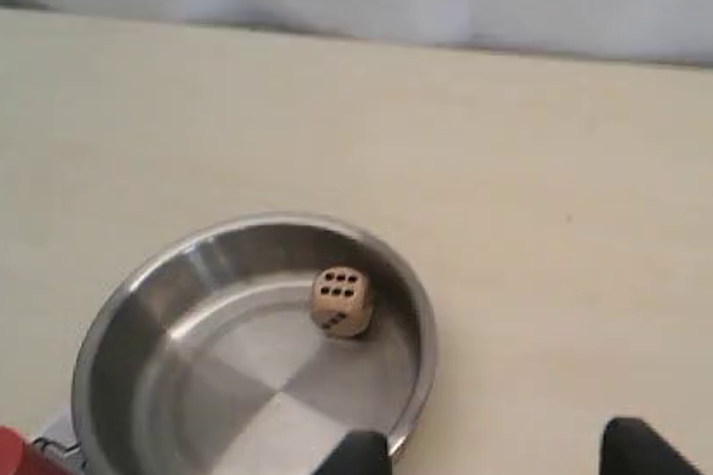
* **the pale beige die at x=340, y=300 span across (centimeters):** 3.3
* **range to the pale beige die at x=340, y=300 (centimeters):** 45.0
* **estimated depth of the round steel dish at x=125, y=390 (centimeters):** 44.0
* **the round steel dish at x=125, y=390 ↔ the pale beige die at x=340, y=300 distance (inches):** 4.6
